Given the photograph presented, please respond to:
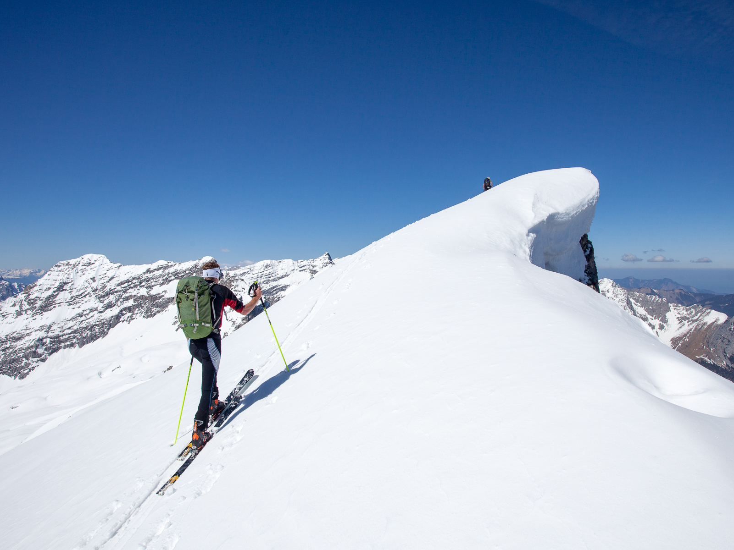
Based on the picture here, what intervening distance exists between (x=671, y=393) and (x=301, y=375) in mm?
6451

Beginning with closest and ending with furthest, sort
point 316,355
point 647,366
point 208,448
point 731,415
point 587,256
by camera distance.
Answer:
1. point 731,415
2. point 647,366
3. point 208,448
4. point 316,355
5. point 587,256

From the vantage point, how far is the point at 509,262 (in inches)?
395

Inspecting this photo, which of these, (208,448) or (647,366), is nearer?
(647,366)

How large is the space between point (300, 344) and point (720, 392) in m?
8.55

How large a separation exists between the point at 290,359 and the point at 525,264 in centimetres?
803

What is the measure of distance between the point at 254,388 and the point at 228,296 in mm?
2525

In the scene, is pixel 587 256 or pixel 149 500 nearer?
pixel 149 500

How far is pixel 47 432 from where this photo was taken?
12049 millimetres

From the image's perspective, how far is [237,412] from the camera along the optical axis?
6.69 m

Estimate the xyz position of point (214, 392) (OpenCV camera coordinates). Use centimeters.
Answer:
(-303, 237, 650)

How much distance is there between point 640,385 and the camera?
409cm

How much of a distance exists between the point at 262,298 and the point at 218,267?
1233 mm

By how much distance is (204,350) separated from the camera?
6.27 meters

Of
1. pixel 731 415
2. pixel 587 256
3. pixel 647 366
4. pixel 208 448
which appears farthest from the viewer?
pixel 587 256

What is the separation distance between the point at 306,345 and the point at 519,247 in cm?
1074

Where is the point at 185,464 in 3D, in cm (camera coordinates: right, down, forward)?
(-293, 307, 528)

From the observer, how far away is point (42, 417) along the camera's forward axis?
159 feet

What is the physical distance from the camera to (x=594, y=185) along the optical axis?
68.0ft

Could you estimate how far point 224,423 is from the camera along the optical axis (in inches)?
252

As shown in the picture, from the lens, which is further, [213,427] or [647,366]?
[213,427]

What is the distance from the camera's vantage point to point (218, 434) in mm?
6051

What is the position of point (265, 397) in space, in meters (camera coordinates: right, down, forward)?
(-2.15, 2.62, 6.86)
